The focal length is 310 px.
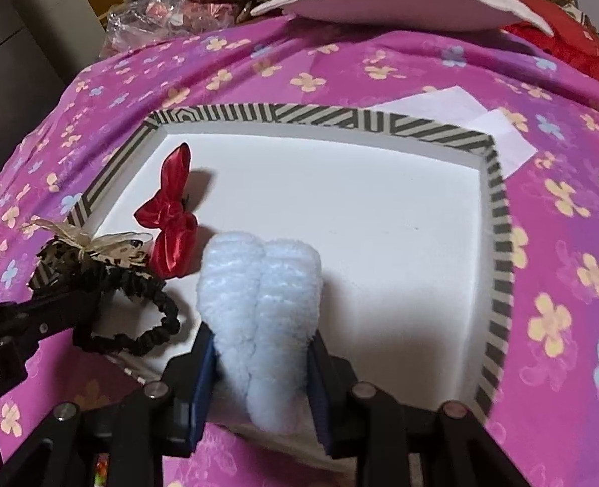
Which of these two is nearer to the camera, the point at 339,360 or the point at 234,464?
the point at 339,360

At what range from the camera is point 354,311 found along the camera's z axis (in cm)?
17.7

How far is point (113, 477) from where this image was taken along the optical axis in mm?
37

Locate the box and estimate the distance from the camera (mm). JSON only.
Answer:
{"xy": [495, 231], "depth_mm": 165}

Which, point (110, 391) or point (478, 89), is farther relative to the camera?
point (478, 89)

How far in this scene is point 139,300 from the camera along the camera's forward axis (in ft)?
0.661

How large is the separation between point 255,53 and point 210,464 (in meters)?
0.509

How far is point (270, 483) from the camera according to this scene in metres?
0.128

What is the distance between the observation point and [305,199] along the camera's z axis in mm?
227

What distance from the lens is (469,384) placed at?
0.430ft

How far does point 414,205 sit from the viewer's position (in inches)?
8.24

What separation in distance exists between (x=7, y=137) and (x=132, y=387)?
4.517ft

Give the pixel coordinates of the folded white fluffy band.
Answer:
(262,312)

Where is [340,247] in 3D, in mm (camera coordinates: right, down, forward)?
(27, 3, 201)

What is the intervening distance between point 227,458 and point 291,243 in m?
0.127

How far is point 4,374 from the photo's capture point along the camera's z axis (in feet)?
0.220

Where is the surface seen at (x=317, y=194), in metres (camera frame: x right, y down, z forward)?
(0.014, -0.037, 0.229)

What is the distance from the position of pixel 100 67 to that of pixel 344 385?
0.891 metres

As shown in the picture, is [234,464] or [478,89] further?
[478,89]
